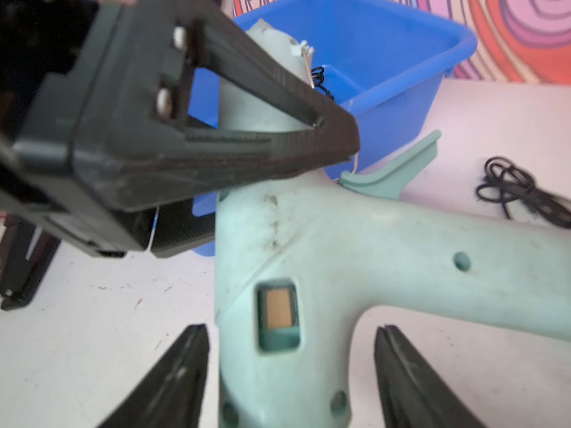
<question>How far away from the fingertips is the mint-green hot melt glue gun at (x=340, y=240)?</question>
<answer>4.0 cm</answer>
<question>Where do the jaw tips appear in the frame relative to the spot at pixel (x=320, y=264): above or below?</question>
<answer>below</answer>
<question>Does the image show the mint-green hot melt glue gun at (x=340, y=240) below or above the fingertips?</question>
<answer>above</answer>
